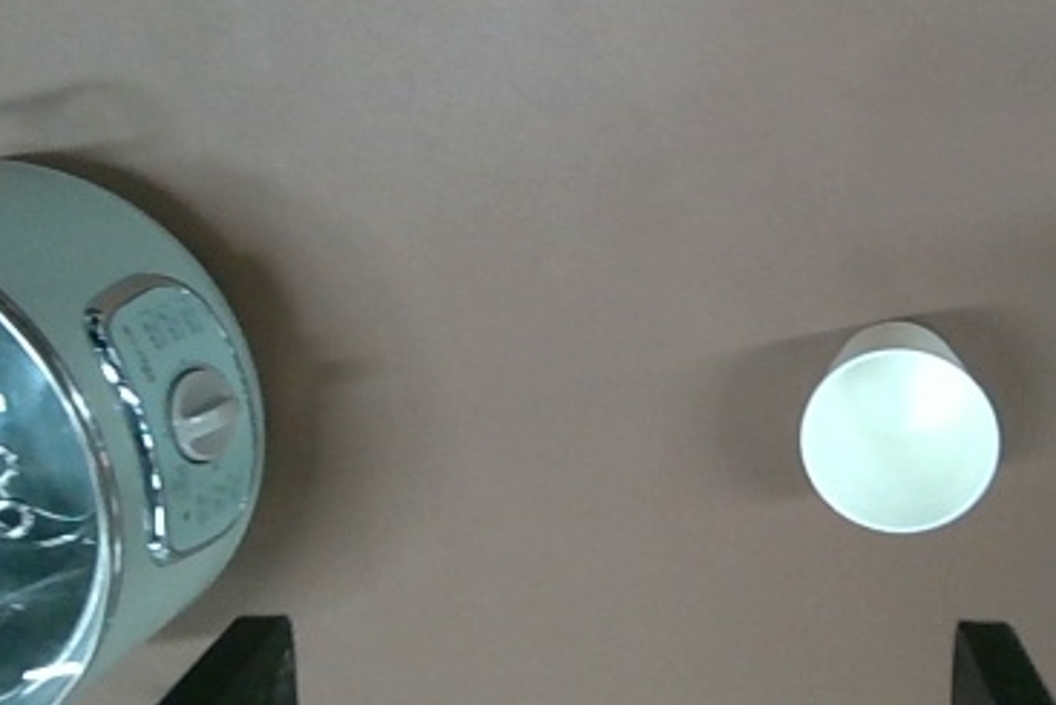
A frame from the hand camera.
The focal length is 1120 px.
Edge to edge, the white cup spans 8 cm.
